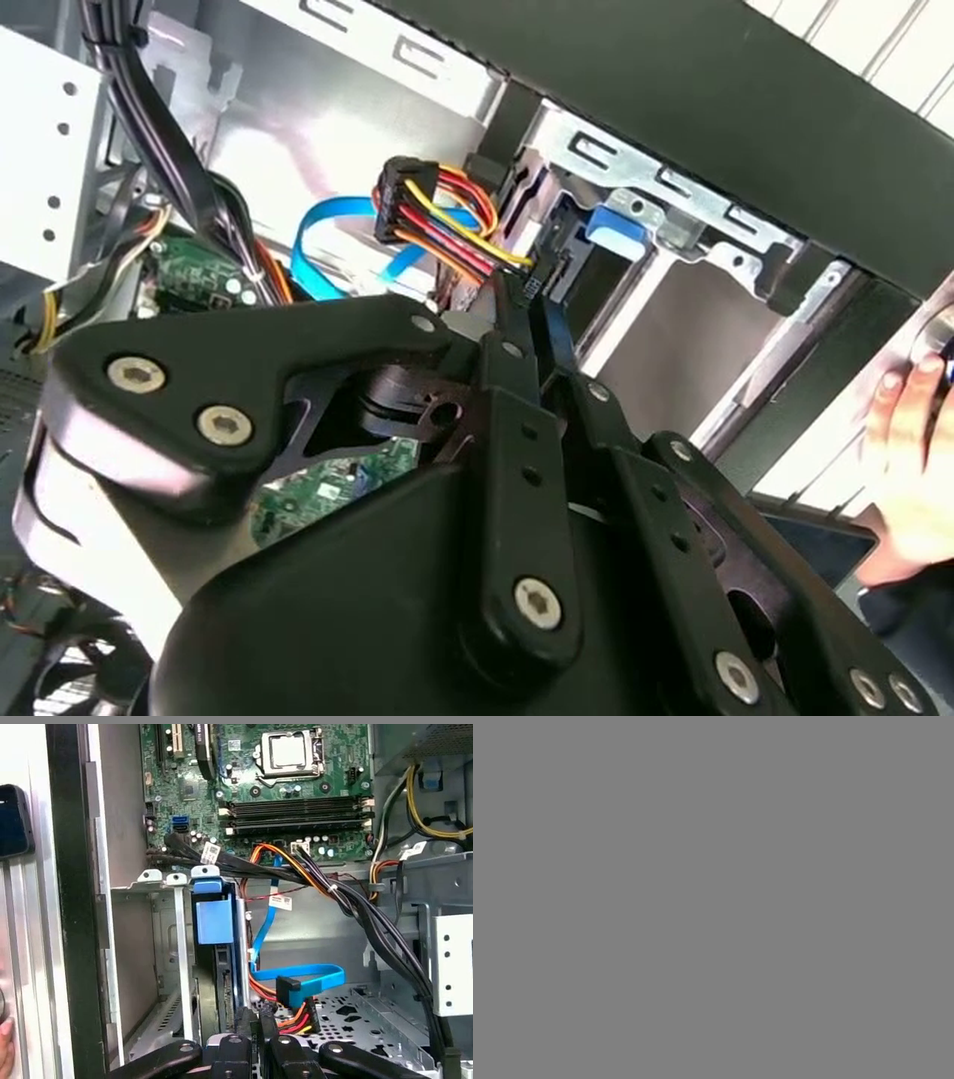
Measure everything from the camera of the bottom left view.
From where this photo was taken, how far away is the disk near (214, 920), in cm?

17.9 cm

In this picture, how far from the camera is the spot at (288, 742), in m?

0.307 m

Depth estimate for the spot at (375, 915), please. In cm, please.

24.5 cm

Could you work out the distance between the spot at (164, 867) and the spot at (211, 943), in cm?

16.1 cm

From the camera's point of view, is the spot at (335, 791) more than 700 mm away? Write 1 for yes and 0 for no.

0

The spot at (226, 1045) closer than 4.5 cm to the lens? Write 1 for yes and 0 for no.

0

